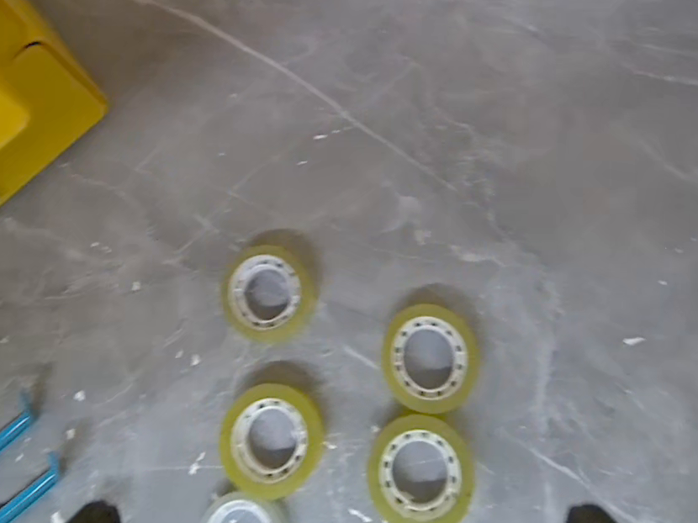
(1) narrower than 110 millimeters, the yellow-green tape roll near (266, 475)?
Solution: Yes
(2) please estimate depth for the yellow-green tape roll near (266, 475)
Use mm. Tell me briefly.
Solution: The depth is 269 millimeters.
